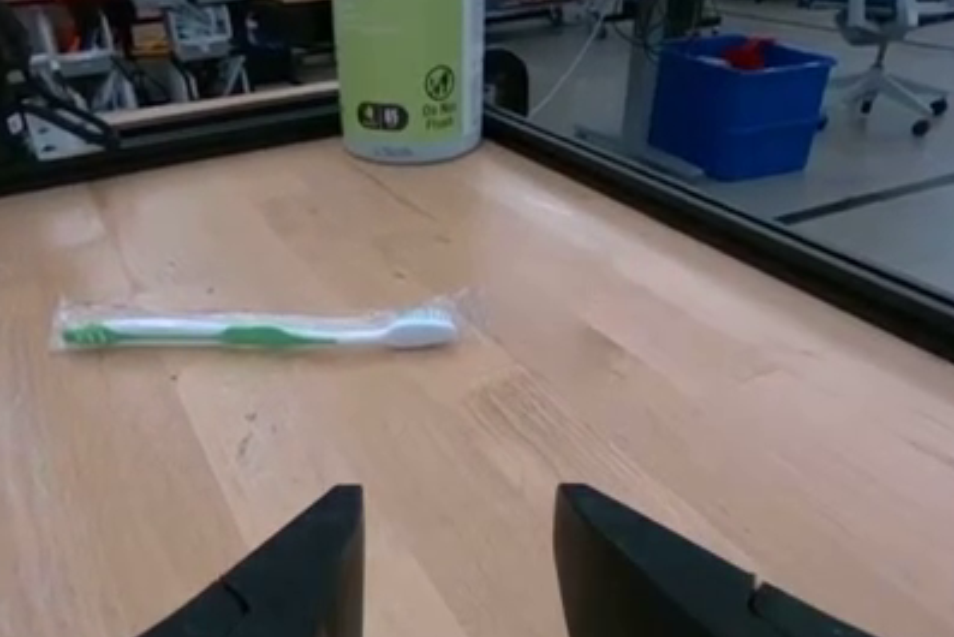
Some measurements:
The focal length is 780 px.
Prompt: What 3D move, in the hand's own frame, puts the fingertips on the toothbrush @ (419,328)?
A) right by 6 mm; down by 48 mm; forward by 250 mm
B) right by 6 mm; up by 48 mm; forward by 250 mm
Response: A) right by 6 mm; down by 48 mm; forward by 250 mm

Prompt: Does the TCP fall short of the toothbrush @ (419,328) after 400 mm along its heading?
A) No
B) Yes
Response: A) No

